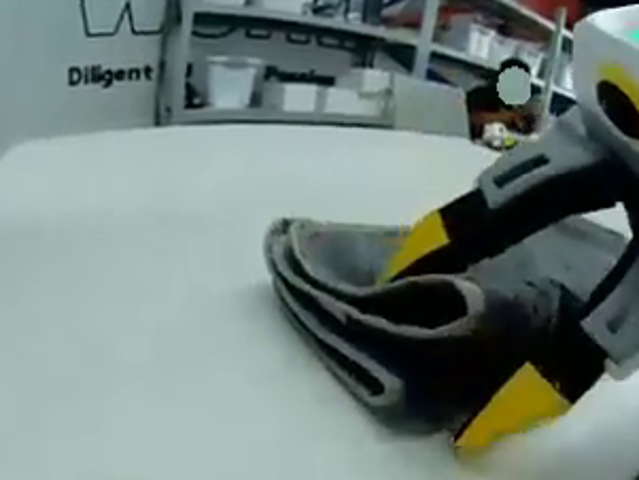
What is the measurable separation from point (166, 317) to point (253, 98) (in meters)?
2.674

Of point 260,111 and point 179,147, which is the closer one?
point 179,147

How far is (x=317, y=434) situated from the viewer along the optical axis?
0.165m

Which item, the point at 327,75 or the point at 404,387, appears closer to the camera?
the point at 404,387

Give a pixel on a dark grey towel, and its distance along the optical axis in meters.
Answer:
[398, 319], 0.194 meters

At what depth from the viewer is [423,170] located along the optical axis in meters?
0.765

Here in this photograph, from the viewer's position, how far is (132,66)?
2419mm

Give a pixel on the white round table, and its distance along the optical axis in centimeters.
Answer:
[68,332], 21.6 centimeters

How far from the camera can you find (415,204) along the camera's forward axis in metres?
0.527

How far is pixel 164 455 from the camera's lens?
146 mm

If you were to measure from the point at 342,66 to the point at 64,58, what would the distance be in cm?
191.0

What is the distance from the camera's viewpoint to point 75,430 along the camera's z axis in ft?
0.495

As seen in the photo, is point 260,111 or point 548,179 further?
point 260,111

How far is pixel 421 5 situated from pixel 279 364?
3.549 metres

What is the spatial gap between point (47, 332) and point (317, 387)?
6.01 inches

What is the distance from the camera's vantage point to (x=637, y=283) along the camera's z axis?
130 millimetres

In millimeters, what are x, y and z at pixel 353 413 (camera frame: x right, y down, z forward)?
(13, 72, 179)

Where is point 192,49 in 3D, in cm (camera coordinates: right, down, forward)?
(-81.8, -119.0, 256.5)

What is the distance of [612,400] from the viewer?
0.622ft
